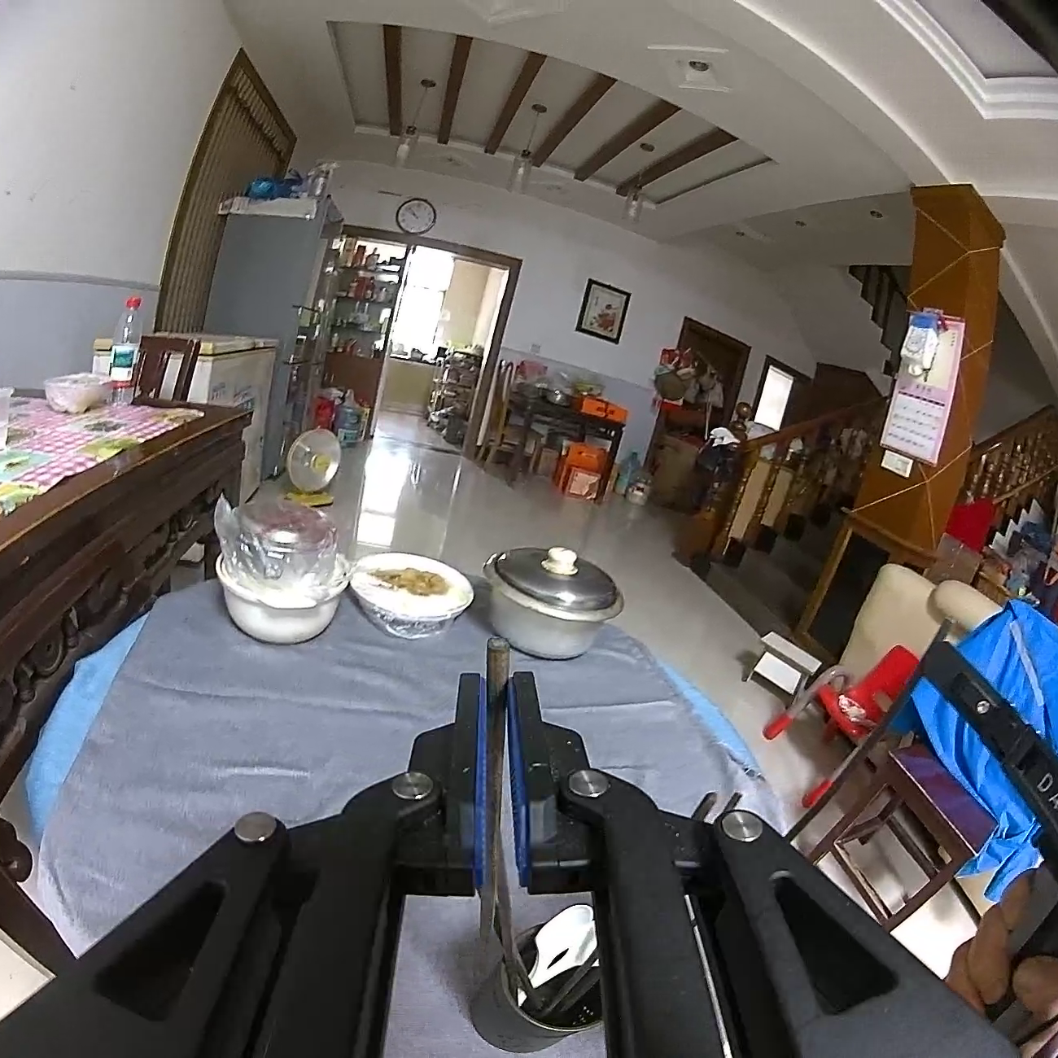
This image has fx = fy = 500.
- Planning a pinch grasp: is the pot @ [550, 601] narrower than the 8 cm finger gap? (Y/N)
- N
- For the grey cloth and the pot @ [550, 601], which is farther from the camera?
- the pot
- What's the range from the camera to the dark carved wooden sideboard? (in centimeters)
- 45.1 cm
